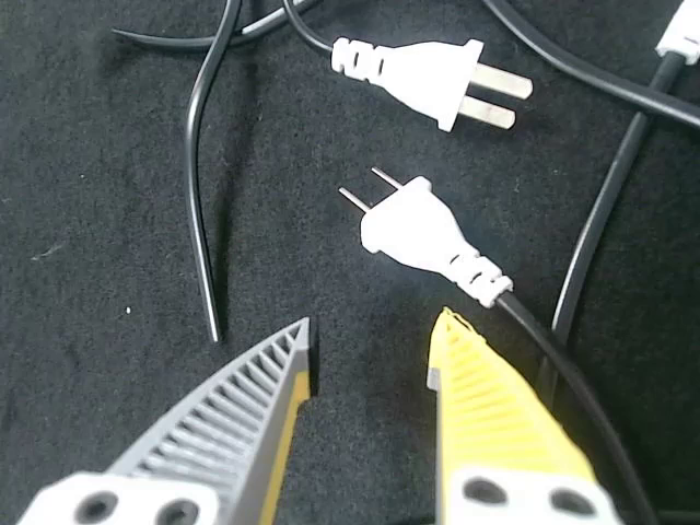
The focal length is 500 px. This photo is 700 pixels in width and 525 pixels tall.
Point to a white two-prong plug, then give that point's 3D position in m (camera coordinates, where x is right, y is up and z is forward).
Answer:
(421, 230), at (0.021, 0.007, 0.127)

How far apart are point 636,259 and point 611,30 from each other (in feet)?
0.21

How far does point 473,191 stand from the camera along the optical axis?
0.469 feet

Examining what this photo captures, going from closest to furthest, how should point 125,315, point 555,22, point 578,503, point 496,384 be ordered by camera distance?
point 578,503, point 496,384, point 555,22, point 125,315

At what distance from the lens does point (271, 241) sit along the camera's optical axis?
162 mm

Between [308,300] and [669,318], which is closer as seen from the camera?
[669,318]

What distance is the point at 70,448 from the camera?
0.580 feet

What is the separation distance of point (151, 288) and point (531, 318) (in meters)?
0.12

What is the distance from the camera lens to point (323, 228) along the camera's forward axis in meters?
0.16

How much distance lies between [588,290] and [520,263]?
1.8 centimetres

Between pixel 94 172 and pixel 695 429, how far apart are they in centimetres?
20.6

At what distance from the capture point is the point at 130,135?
0.19 meters

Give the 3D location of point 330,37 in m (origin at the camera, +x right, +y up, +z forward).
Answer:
(-0.002, 0.073, 0.166)

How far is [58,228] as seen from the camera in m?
0.19

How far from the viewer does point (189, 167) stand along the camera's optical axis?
6.64 inches

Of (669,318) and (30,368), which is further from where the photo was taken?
(30,368)

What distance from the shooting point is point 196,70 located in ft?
0.60

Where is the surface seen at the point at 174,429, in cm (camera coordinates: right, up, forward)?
(-2.9, -3.0, 8.8)
